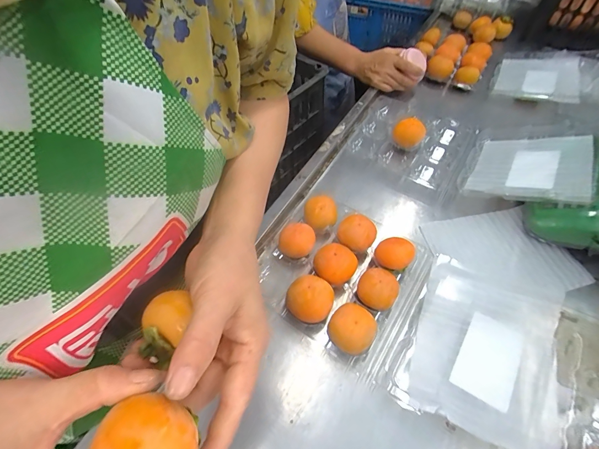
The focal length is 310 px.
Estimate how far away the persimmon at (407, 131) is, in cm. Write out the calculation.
Endpoints: (391, 133), (426, 133)
True size: about 6.8 cm
Size in the image = 426 - 391 = 35 px
Distance = focal length * true size / size in the image = 310 * 6.8 / 35 = 60.2 cm
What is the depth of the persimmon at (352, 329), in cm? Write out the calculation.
Endpoints: (332, 314), (372, 342)
True size: about 6.1 cm
Size in the image = sqrt((372 - 332)^2 + (342 - 314)^2) = 49 px
Distance = focal length * true size / size in the image = 310 * 6.1 / 49 = 38.6 cm
